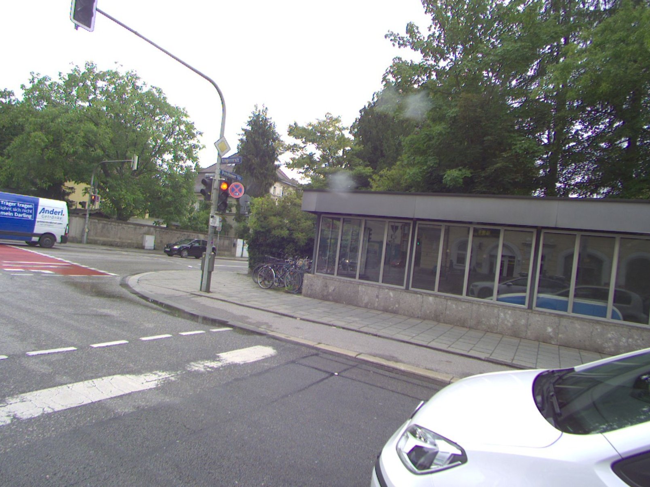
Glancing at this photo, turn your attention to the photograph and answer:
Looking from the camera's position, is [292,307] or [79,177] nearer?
[292,307]

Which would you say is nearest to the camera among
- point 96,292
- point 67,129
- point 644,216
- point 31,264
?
point 644,216

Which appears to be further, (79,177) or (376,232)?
(79,177)

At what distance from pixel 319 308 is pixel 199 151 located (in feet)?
89.9

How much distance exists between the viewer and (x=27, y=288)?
8.38 meters

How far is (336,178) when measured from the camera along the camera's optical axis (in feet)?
73.2

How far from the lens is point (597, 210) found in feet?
26.7

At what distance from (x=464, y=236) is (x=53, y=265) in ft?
45.2

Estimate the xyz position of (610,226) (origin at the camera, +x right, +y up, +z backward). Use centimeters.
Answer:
(555, 32, -801)

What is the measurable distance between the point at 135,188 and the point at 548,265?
28367mm

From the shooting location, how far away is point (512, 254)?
42.5 ft

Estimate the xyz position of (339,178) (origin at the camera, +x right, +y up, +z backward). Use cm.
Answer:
(76, 347, -2248)

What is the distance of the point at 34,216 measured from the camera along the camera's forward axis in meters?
19.4

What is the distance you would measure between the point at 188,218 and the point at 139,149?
6.52 metres

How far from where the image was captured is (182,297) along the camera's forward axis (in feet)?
31.9

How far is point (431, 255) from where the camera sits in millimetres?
14162

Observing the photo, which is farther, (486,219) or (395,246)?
(395,246)

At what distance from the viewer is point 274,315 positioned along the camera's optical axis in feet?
28.9

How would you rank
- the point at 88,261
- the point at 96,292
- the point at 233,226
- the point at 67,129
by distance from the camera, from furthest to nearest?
the point at 233,226 > the point at 67,129 > the point at 88,261 > the point at 96,292

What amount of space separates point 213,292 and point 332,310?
3.41 meters

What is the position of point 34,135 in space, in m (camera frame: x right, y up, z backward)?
(-17.06, 6.11, -23.16)

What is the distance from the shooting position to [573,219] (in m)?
8.31

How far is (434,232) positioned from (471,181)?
212 cm
